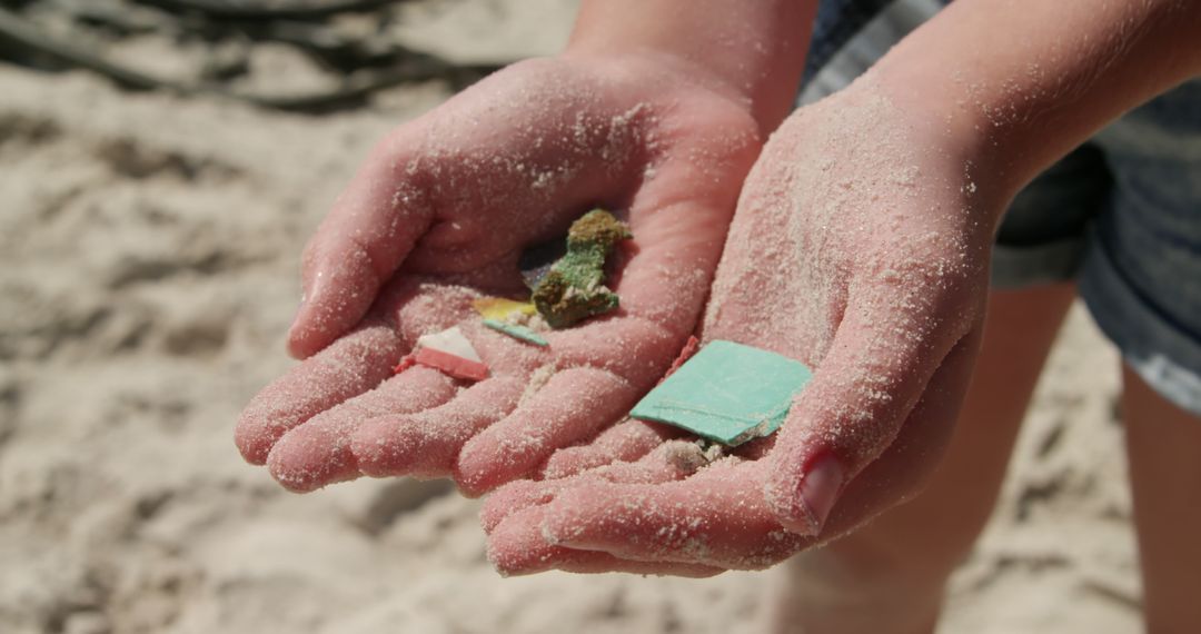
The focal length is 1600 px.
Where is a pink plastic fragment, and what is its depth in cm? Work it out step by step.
Position in the image: (450, 364)
Endpoints: (402, 359), (486, 374)
Apparent size = √((486 - 402)² + (374 - 359)²) = 85 px
True size ≈ 1.7 cm
Depth = focal length · true size / apparent size = 1600 · 1.7 / 85 = 32.0 cm
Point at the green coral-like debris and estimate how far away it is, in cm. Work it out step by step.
Position in the image: (582, 271)
Endpoints: (555, 327), (609, 213)
Apparent size = √((609 - 555)² + (327 - 213)²) = 126 px
True size ≈ 2.6 cm
Depth = focal length · true size / apparent size = 1600 · 2.6 / 126 = 33.0 cm
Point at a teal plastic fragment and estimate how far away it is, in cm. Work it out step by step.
Position in the image: (728, 394)
Endpoints: (629, 413), (812, 375)
Apparent size = √((812 - 629)² + (413 - 375)²) = 187 px
True size ≈ 3.6 cm
Depth = focal length · true size / apparent size = 1600 · 3.6 / 187 = 30.8 cm
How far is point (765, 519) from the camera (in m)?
0.276
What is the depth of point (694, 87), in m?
0.356
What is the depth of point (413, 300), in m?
0.333
